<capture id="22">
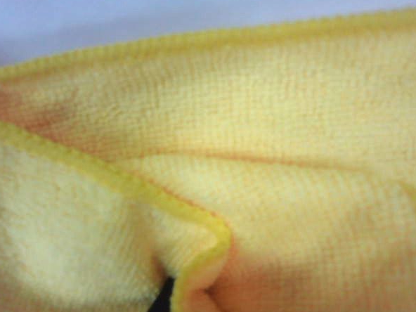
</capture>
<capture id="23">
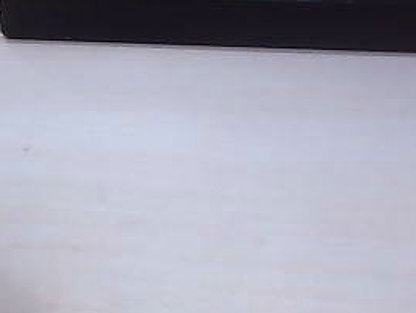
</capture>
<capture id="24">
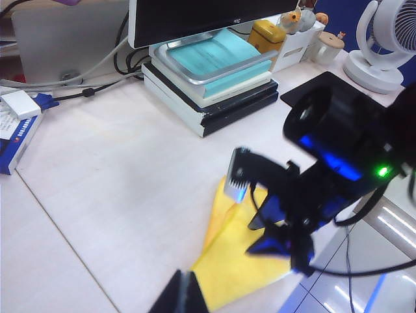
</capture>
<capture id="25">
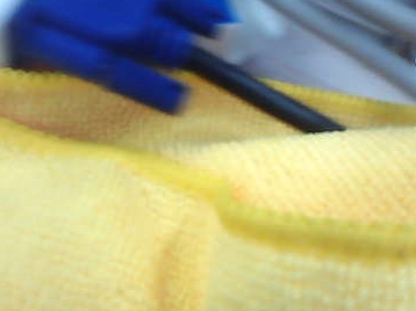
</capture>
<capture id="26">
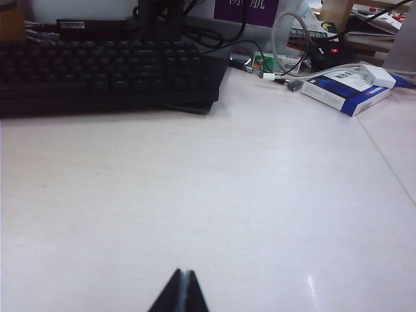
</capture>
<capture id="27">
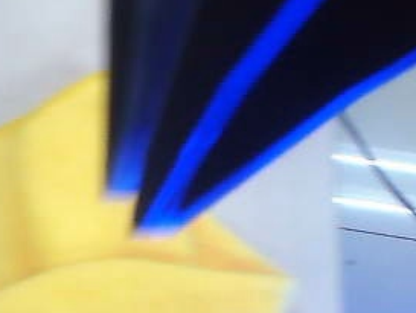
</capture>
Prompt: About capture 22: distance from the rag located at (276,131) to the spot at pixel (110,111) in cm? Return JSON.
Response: {"answer_cm": 4.8}

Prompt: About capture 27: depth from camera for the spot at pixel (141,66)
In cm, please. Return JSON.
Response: {"answer_cm": 10.2}

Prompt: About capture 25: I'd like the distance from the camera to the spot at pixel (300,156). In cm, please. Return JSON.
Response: {"answer_cm": 10.4}

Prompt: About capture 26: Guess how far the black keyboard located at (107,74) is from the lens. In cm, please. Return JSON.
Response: {"answer_cm": 38.3}

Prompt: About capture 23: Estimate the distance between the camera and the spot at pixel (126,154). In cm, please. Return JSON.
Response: {"answer_cm": 30.0}

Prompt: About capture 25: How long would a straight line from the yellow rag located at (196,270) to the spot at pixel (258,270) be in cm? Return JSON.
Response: {"answer_cm": 1.3}

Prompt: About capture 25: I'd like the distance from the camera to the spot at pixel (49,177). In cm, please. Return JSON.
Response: {"answer_cm": 11.0}

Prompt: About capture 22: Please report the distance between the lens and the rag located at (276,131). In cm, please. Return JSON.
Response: {"answer_cm": 8.9}

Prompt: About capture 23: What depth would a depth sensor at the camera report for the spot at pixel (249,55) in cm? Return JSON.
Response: {"answer_cm": 36.6}

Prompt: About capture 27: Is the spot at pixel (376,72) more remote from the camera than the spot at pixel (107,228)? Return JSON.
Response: {"answer": false}

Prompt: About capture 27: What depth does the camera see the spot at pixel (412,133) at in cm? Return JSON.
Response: {"answer_cm": 141.2}

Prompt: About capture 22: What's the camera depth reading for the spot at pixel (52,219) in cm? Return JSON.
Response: {"answer_cm": 9.6}

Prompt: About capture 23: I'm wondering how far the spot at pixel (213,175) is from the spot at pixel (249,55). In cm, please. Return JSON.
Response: {"answer_cm": 9.4}

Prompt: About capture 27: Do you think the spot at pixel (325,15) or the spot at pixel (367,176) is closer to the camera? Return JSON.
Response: {"answer": "spot at pixel (325,15)"}

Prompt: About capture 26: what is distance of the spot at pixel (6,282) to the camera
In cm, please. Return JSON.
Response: {"answer_cm": 20.5}

